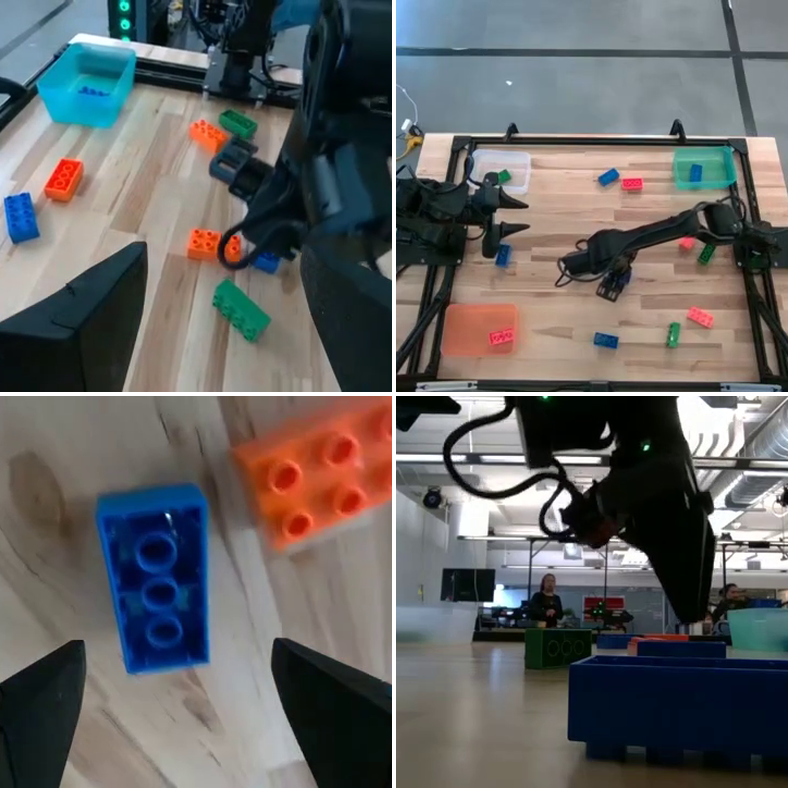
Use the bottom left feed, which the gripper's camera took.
1. What lateral offset separates the orange-red block at (355, 467) from the gripper's fingertips?
1: left 51mm 2: right 51mm
2: right 51mm
2. How far ahead of your fingertips is the orange-red block at (355, 467), counting only the way the gripper faces?
1: 34mm 2: 72mm 3: 16mm
3: 16mm
3. How far to the side of the end effector does the blue block at (154, 578) lie? Use mm.
Left 9mm
